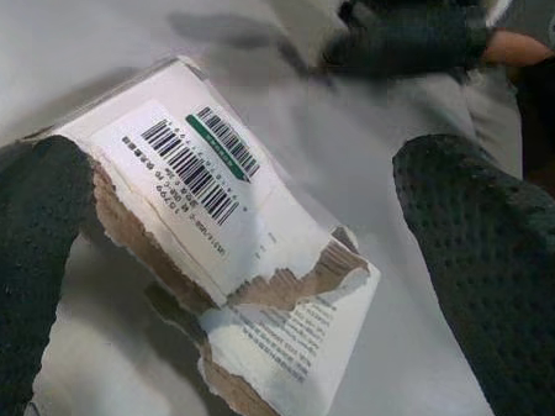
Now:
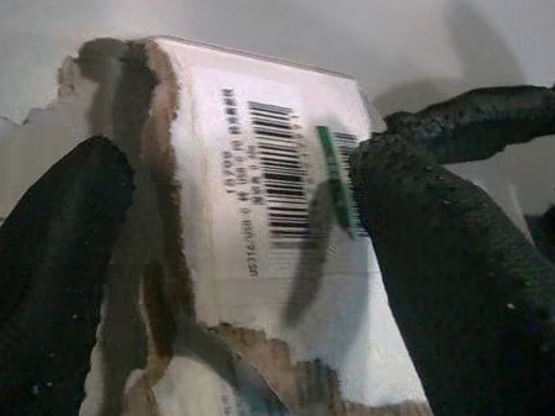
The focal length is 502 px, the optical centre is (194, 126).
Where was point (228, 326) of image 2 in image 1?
moved
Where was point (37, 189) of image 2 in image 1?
on the gripper
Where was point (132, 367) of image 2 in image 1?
on the gripper
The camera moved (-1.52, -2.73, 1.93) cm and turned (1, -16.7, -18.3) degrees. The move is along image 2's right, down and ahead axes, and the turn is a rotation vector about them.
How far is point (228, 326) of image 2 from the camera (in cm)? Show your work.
In image 1: it moved, so can't triangulate
Depth by eye ≈ 8.7 cm
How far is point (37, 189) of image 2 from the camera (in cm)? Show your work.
In image 1: it moves with the camera, so can't triangulate
Depth by eye ≈ 7.8 cm
